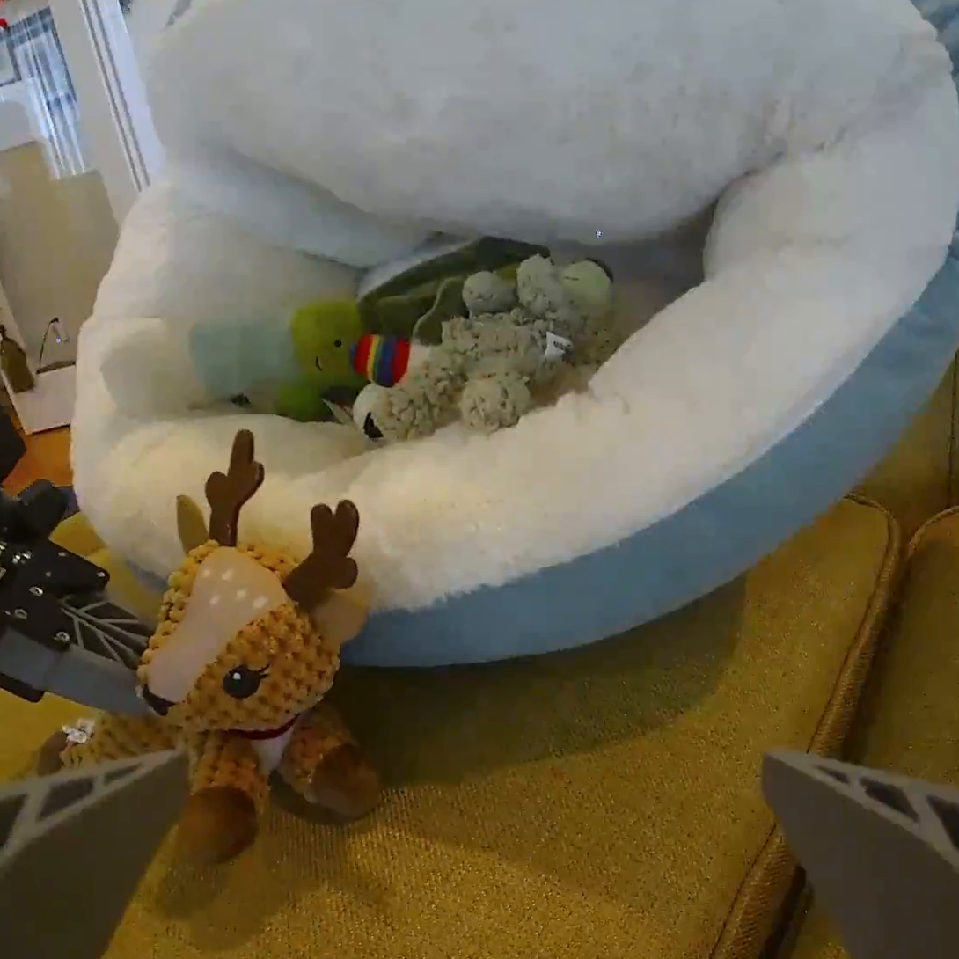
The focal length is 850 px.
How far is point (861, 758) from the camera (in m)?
0.353
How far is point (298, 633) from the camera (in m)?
0.291
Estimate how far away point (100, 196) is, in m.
3.217
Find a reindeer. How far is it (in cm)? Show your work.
Position in the image: (244, 653)
Edges: (142, 652), (353, 636)
Apparent size = sqrt((353 - 142)^2 + (652 - 636)^2) = 212 px
Physical size: about 7.3 cm
Depth = focal length * physical size / apparent size = 850 * 7.3 / 212 = 29.3 cm
